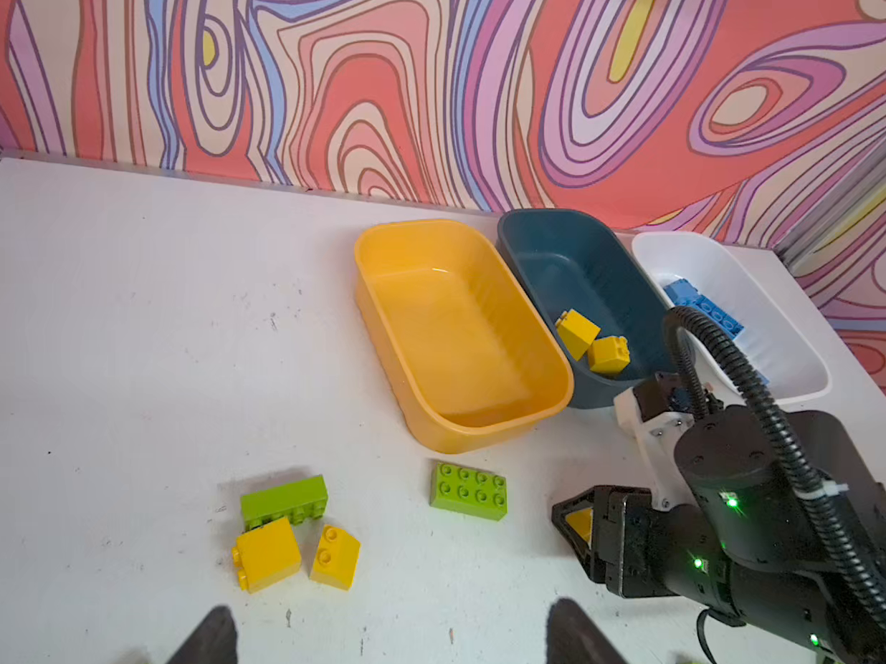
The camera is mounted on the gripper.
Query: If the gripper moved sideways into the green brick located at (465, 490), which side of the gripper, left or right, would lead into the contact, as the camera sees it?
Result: Right
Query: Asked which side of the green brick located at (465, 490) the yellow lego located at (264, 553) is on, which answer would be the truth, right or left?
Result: Left
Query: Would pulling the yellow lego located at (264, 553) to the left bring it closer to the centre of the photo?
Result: No
